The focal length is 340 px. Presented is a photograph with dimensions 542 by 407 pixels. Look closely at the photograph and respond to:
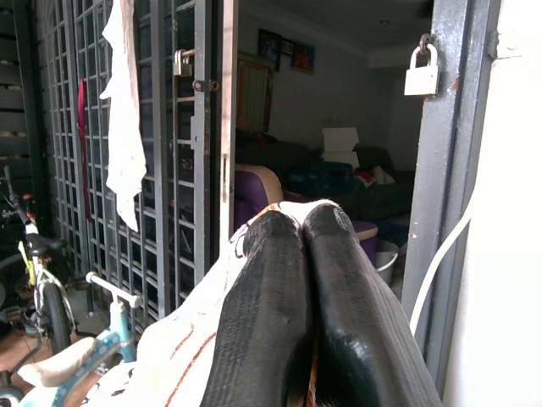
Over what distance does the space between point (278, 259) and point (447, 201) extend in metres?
0.554

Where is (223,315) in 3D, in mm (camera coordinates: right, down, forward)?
(-9, 21, 62)

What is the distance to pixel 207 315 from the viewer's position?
0.325 feet

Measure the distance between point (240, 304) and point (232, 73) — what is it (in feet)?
3.445

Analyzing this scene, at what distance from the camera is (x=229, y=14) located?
97.9 cm

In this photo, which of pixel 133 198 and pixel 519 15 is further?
pixel 133 198

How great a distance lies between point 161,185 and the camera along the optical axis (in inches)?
43.95

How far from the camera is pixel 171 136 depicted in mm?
1096

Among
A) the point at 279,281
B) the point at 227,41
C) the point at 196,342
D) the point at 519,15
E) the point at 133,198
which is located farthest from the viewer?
the point at 133,198

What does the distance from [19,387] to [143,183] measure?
2.510 feet

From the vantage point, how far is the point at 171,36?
1.046 m

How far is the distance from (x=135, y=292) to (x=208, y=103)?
83.1 cm

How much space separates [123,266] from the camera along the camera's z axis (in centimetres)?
143.6

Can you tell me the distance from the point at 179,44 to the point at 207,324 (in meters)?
1.106

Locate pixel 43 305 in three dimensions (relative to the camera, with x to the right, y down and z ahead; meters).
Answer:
(-0.851, 0.405, 1.289)

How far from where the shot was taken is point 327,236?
75 mm

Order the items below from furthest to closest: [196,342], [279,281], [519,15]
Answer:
[519,15] > [196,342] > [279,281]

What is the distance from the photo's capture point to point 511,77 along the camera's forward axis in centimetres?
51.4

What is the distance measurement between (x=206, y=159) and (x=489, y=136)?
738mm

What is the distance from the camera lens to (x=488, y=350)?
1.890 ft

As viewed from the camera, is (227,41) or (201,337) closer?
(201,337)

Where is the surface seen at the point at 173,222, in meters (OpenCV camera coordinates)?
(-0.327, 0.083, 1.159)

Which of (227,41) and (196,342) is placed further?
(227,41)
